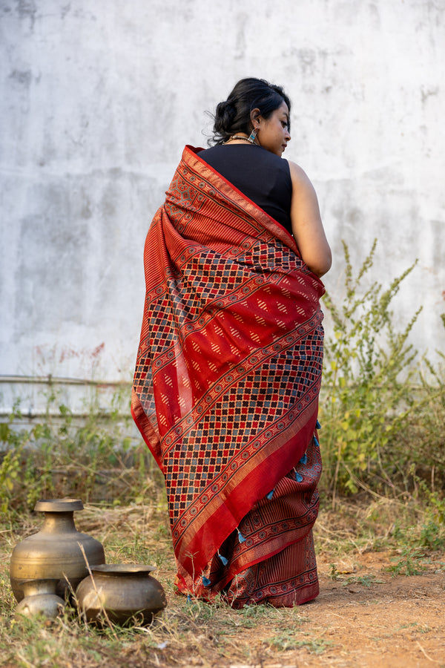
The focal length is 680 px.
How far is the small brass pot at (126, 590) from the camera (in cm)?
216.2
